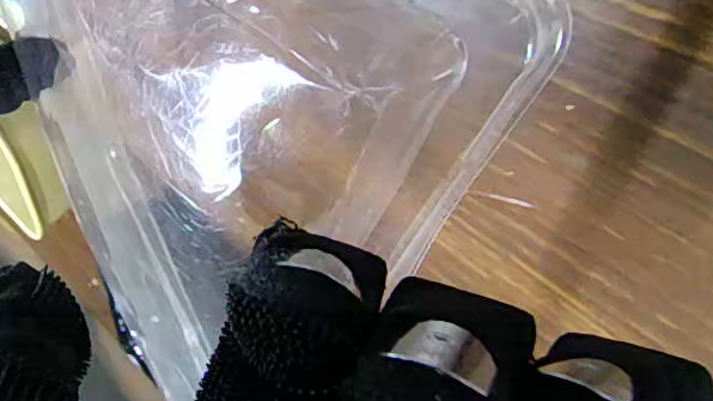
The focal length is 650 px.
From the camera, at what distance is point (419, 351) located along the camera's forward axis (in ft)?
0.308

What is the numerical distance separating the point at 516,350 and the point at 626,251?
0.222ft

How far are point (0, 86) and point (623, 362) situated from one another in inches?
7.29

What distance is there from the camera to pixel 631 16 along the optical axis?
0.129 m

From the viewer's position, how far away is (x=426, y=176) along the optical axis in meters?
0.184

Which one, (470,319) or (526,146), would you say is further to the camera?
(526,146)

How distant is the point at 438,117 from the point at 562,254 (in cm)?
4.3

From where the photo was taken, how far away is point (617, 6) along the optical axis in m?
0.130

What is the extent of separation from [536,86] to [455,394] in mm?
81

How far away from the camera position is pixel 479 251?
0.190m

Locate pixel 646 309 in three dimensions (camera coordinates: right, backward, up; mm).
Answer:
(62, -165, -24)

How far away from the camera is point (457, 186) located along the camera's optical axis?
0.591 ft

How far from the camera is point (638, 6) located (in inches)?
5.01

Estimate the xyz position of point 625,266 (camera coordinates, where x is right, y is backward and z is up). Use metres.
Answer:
(0.057, -0.162, -0.014)

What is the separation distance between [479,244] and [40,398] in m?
0.126

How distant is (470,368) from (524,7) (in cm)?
7.8

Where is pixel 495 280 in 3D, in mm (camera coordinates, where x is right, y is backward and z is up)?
(36, -192, -22)

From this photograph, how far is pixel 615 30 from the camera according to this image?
132 millimetres

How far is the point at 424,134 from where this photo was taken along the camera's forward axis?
0.175 meters
